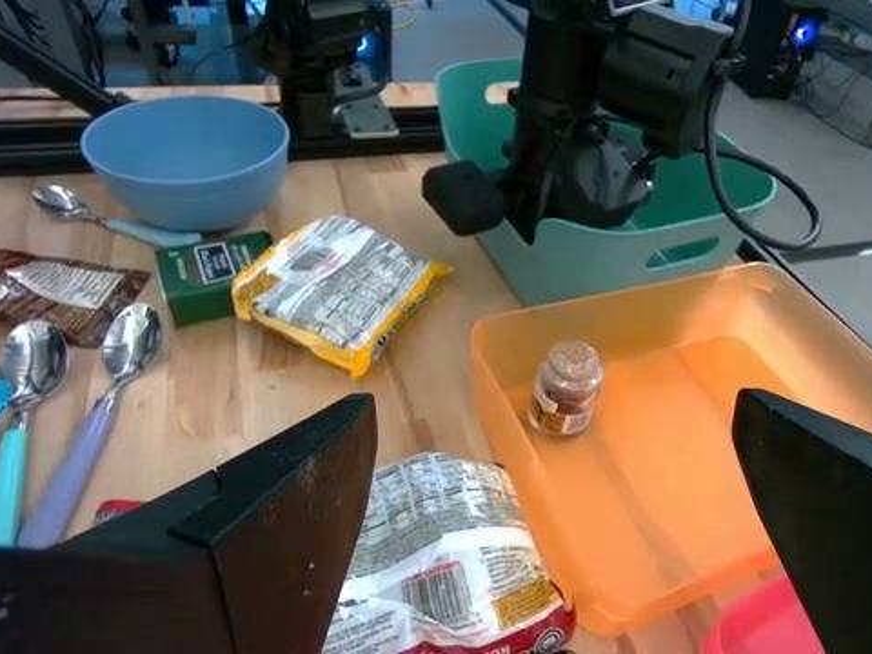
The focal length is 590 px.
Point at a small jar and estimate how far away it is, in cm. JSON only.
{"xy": [567, 384], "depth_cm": 35.4}
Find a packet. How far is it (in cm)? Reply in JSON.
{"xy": [329, 289], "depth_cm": 40.9}
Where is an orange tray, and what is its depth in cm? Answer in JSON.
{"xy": [633, 491], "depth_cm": 36.7}
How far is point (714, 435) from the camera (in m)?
0.408
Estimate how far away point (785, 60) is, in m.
3.220
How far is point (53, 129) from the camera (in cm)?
54.5
